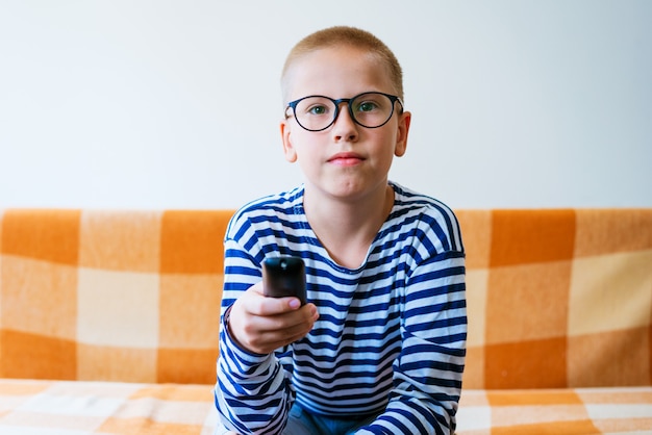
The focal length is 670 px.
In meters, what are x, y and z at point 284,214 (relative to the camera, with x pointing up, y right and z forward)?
(0.00, -0.06, 1.00)

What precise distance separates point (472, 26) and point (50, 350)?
1.23m

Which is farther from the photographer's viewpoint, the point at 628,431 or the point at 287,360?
the point at 628,431

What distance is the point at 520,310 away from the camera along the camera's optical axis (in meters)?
1.50

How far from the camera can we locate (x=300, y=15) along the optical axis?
1.57 m

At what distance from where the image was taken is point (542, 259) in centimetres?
151

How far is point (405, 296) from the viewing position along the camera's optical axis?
0.96 meters

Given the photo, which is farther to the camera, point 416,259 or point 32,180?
point 32,180

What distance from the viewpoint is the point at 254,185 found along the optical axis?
5.27 ft

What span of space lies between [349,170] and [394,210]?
0.44 ft

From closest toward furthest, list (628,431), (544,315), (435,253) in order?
(435,253)
(628,431)
(544,315)

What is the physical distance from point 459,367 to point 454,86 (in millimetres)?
838

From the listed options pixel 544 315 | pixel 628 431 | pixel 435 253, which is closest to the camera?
pixel 435 253

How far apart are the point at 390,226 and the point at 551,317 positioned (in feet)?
2.33

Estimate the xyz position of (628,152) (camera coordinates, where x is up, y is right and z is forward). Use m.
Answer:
(0.16, 0.73, 1.61)

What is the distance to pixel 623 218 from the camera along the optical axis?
1.50 m

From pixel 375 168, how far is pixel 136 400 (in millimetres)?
814

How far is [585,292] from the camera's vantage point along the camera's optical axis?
1.51 meters

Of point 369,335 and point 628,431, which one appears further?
point 628,431

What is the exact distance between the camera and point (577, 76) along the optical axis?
158 centimetres

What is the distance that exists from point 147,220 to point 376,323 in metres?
0.74

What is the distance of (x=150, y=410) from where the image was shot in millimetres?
1349

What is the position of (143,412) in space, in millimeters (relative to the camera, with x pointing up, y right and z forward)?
(-389, -364, 1337)
